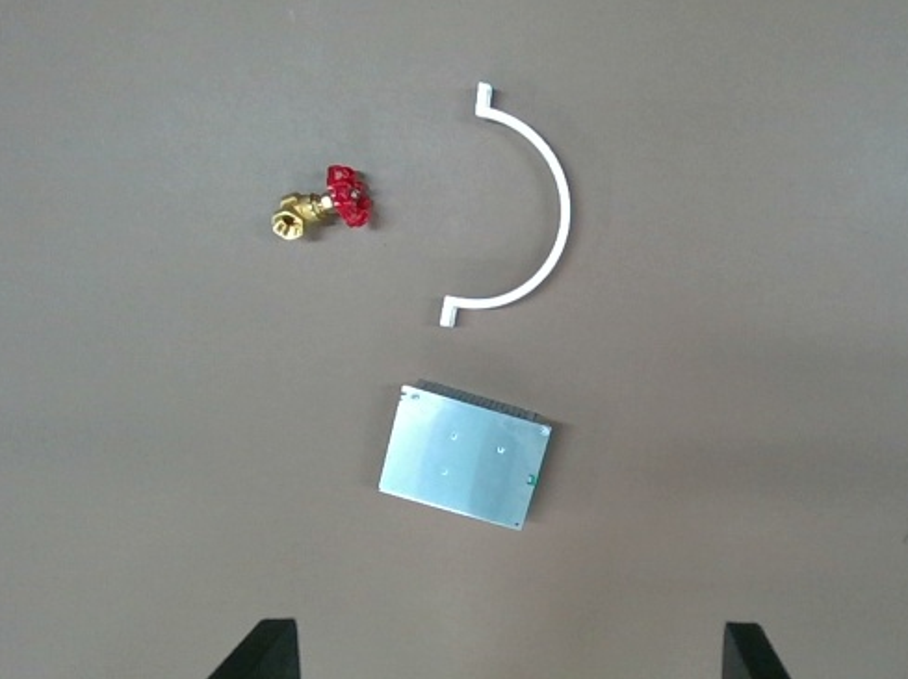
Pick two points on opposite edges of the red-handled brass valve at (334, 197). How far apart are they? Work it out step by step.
Actual size ≈ 7.4 cm
Opposite edges: (279, 209), (366, 191)
Size in pixels = √((366 - 279)² + (209 - 191)²) = 89 px
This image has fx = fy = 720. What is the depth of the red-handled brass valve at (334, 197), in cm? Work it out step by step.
Distance from the camera = focal length · actual size / size in pixels = 720 · 7.4 / 89 = 59.9 cm
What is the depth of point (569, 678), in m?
0.700
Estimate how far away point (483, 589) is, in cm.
68.2
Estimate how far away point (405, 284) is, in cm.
62.3
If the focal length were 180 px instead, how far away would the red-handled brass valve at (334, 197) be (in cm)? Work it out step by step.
Distance from the camera = focal length · actual size / size in pixels = 180 · 7.4 / 89 = 15.0 cm
